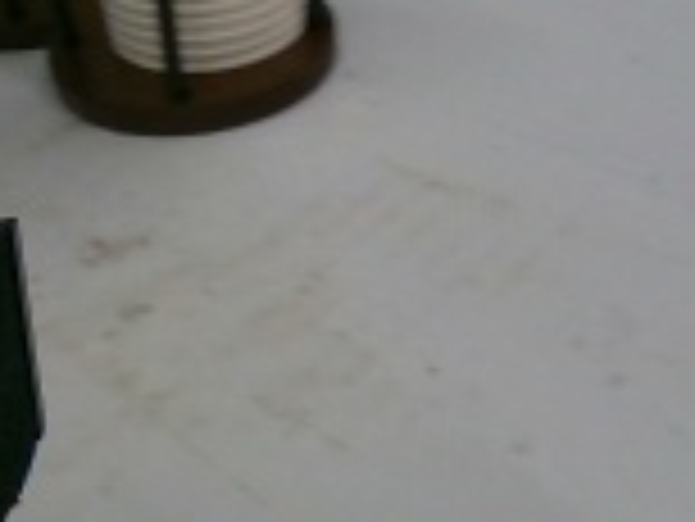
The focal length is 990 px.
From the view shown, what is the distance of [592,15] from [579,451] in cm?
22.4

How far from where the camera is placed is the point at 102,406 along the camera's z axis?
24.0cm

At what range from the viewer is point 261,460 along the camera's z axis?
0.23 m

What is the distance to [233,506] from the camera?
0.707 ft

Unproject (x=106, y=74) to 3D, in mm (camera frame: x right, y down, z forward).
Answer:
(-85, -65, 352)

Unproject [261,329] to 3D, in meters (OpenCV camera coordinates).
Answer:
(-0.023, 0.018, 0.260)

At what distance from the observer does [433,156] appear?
1.053 feet

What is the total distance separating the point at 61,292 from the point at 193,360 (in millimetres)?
50

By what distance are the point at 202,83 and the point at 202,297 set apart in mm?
100

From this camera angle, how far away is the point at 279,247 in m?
0.29

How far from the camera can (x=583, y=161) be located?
0.31m

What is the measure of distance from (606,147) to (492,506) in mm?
148

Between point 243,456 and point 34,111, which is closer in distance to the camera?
point 243,456

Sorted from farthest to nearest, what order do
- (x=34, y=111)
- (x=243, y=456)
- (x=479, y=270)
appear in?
(x=34, y=111)
(x=479, y=270)
(x=243, y=456)

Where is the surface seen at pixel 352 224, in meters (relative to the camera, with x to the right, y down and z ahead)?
(0.001, -0.010, 0.294)

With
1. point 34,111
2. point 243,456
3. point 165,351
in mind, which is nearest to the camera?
point 243,456

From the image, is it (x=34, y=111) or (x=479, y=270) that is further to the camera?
(x=34, y=111)

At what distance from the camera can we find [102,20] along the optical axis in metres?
0.39

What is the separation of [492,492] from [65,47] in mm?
244

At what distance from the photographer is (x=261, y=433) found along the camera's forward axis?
232 millimetres

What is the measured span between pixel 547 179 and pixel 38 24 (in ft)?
0.69

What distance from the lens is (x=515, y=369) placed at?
0.24 metres
